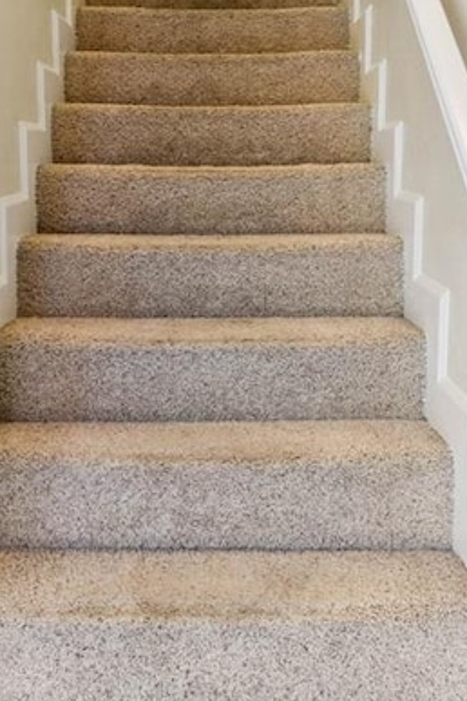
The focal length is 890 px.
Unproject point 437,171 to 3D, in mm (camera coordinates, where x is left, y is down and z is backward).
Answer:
(-431, -382, -1852)

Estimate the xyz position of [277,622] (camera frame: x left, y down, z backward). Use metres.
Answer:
(-0.07, 0.42, -1.52)

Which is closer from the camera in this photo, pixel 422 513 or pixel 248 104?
pixel 422 513

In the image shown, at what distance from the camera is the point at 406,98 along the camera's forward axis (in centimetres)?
211

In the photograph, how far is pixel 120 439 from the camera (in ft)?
5.86

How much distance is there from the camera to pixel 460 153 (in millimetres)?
1276

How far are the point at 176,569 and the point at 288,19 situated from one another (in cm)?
189

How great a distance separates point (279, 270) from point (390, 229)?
33 centimetres

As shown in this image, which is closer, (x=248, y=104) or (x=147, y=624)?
(x=147, y=624)

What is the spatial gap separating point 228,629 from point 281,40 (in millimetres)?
1952

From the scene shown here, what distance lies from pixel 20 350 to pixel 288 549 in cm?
67

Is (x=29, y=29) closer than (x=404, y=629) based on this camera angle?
No

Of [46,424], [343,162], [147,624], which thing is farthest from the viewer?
[343,162]

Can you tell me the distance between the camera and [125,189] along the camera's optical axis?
2.31 metres

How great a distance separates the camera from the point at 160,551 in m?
1.72

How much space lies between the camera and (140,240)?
2.21 m

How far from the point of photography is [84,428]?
6.10 ft

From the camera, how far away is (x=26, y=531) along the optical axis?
172cm

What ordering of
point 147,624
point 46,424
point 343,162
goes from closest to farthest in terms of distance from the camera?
point 147,624
point 46,424
point 343,162

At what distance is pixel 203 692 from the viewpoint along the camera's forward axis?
1526 mm

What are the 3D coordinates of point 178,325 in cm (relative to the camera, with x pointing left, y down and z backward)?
(12, -7, -203)

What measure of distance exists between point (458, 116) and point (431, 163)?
61 centimetres

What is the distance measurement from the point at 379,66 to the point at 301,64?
334mm
